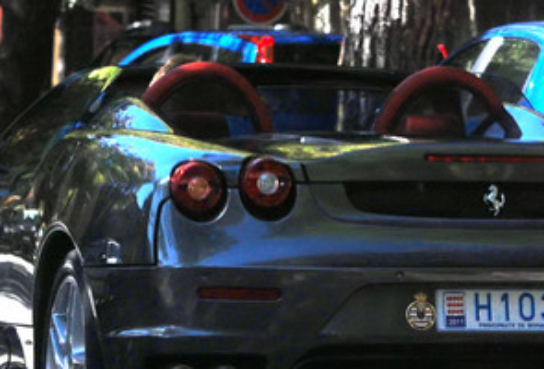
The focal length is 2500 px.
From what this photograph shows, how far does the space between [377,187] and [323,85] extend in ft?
5.11

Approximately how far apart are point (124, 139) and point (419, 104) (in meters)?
1.12

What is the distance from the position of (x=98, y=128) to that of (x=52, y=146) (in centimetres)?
25

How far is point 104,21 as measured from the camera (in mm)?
43792

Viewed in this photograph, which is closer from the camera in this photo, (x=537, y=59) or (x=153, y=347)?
(x=153, y=347)

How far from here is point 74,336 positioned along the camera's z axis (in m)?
7.11

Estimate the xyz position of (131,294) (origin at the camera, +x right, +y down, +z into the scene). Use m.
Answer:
(-0.37, 0.29, 6.66)

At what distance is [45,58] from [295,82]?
20.7 meters

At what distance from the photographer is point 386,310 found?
258 inches

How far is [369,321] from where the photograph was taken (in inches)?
257

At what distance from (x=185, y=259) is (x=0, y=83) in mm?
22543

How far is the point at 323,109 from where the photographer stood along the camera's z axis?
8130 mm

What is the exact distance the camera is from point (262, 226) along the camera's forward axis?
659 centimetres

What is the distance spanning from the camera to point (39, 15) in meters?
28.3

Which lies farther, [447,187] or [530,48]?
[530,48]

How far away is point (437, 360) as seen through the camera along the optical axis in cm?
660

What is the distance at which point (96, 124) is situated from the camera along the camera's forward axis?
313 inches

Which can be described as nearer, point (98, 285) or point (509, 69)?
point (98, 285)

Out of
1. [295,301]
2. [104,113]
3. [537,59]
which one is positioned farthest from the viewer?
[537,59]

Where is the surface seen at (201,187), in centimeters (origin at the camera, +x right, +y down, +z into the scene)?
(-19, 1, 662)

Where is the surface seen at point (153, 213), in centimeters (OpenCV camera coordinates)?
(-31, 8, 667)

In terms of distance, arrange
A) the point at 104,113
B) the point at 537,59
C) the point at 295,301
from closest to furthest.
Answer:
the point at 295,301 < the point at 104,113 < the point at 537,59

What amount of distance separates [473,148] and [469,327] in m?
0.52
